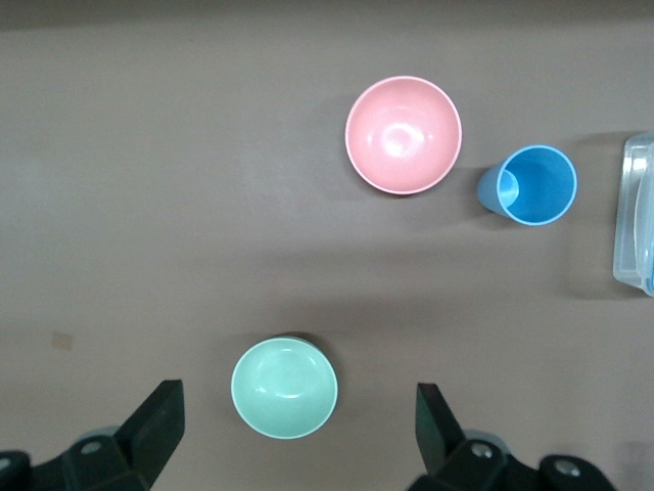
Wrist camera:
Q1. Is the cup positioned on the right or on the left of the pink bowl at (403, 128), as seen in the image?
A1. Right.

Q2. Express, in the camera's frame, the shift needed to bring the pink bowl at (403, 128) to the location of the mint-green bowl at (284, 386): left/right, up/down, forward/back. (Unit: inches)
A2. Left 6.1 inches, down 13.5 inches, forward 2.0 inches.

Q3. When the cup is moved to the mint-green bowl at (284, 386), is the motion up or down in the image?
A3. Down.

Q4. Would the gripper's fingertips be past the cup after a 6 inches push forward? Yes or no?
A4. No.

